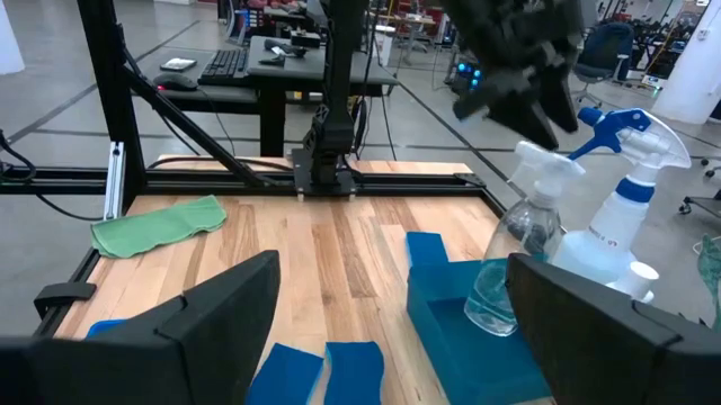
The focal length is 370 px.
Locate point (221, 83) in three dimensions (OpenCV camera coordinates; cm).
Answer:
(-44.6, -37.9, 116.7)

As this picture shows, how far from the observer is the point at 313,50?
1369mm

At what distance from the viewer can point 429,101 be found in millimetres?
4776

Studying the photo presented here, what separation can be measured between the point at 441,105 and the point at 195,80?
3932 millimetres

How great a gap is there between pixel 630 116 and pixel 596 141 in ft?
0.121

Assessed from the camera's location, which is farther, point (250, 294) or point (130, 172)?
point (130, 172)

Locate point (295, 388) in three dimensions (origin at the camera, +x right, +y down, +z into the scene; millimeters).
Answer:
(-71, 203, 397)

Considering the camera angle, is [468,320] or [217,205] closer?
[468,320]

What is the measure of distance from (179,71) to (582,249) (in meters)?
1.281

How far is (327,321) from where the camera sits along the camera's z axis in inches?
19.51

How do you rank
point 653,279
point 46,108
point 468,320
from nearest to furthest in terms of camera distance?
point 653,279 → point 468,320 → point 46,108

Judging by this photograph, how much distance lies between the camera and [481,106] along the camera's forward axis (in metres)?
0.334

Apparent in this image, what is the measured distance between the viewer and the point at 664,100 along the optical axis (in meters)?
4.962

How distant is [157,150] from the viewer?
262.8cm

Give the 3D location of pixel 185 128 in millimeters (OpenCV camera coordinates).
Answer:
(-320, -134, 665)

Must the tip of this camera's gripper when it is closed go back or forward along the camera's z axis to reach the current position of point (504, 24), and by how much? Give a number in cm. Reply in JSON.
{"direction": "forward", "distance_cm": 24.3}

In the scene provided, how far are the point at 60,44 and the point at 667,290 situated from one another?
6.955 metres

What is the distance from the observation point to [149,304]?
1.585 ft

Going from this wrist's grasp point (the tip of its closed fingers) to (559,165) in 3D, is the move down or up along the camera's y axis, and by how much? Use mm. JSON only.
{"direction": "up", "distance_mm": 59}

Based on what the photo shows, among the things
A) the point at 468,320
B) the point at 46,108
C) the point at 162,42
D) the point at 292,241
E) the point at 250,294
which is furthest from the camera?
the point at 162,42

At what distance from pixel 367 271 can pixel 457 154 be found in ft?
9.741

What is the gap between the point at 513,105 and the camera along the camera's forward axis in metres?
0.359

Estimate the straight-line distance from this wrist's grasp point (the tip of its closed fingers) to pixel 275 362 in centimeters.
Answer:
37.0

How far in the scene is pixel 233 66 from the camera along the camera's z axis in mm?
1267

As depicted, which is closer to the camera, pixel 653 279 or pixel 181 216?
pixel 653 279

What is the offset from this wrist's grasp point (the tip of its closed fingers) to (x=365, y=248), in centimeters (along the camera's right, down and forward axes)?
(-0.3, 6.2, 53.7)

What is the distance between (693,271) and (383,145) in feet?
7.731
